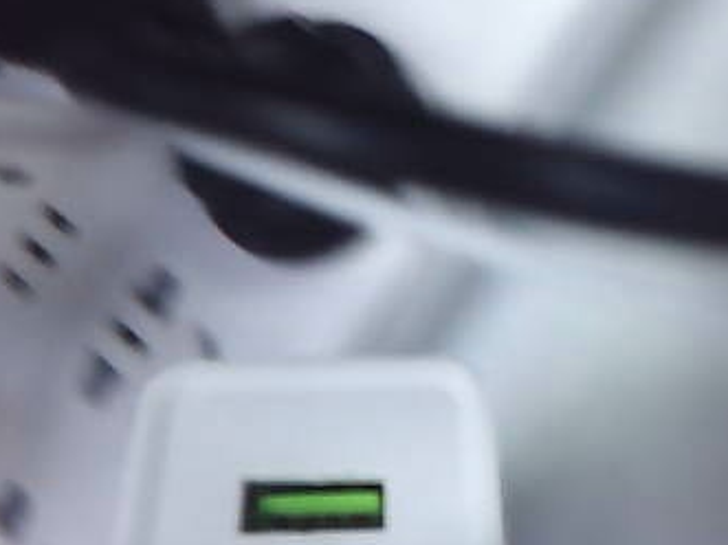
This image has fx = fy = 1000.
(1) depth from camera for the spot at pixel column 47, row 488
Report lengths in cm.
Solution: 16.3
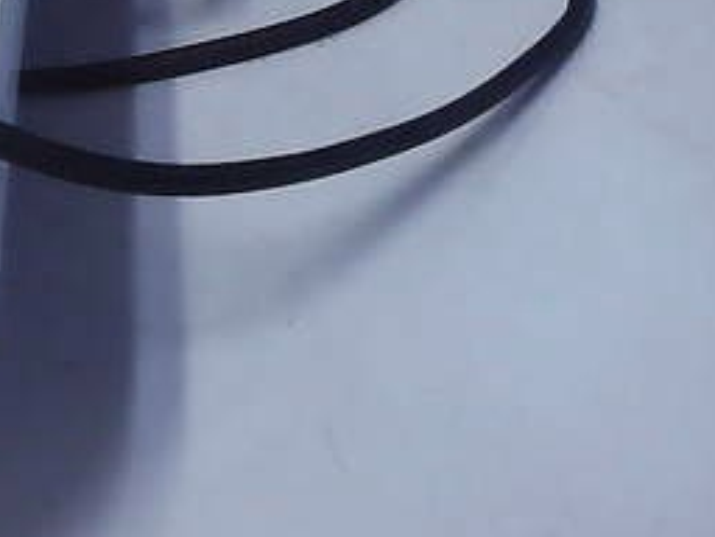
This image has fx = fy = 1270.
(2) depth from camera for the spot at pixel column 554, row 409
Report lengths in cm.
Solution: 25.6
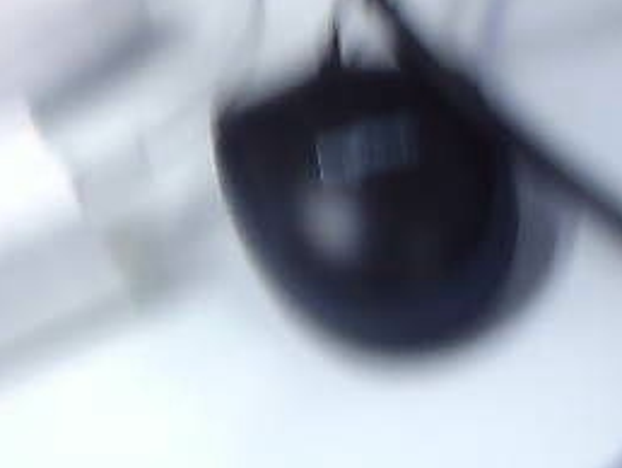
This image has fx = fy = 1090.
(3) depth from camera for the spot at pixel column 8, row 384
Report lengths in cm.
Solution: 23.5
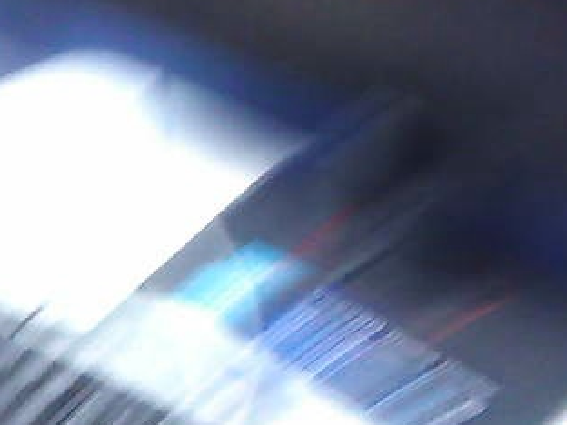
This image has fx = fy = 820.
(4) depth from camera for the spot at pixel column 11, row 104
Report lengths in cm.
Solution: 71.7
